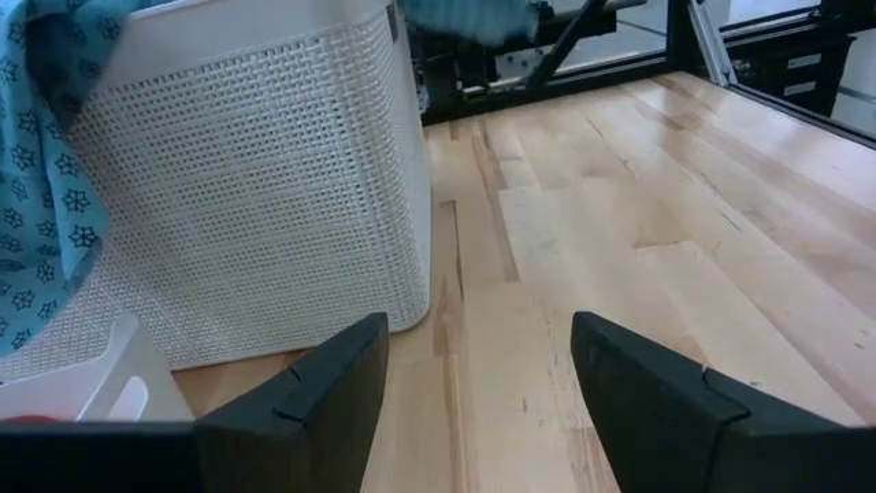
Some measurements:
gripper-closest of the cloth at (59,33) and the large white basket at (248,132): large white basket
